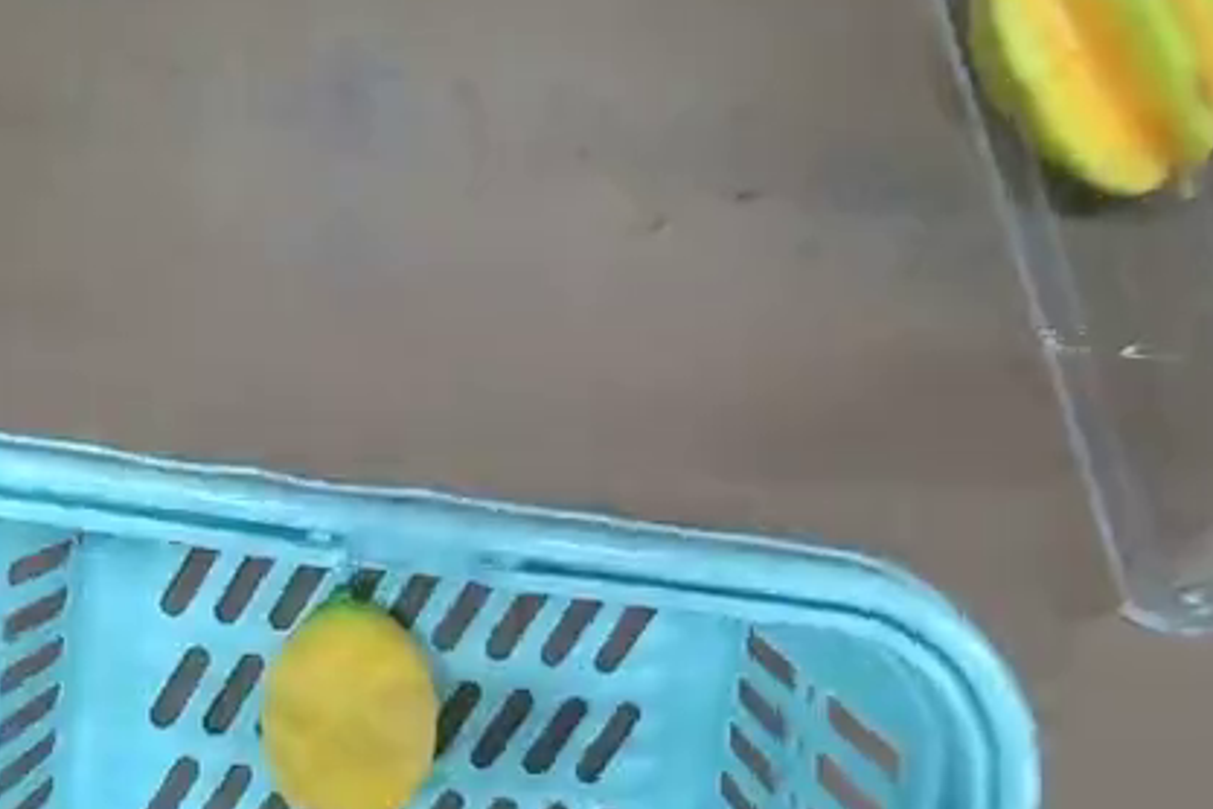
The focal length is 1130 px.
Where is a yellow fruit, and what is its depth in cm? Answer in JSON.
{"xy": [353, 714], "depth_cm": 39.9}
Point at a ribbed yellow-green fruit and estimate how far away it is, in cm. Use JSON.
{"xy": [1106, 39], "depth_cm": 36.0}
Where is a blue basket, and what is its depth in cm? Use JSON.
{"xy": [394, 513], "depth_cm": 26.5}
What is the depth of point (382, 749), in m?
0.402
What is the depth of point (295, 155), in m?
0.422
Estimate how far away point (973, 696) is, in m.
0.273
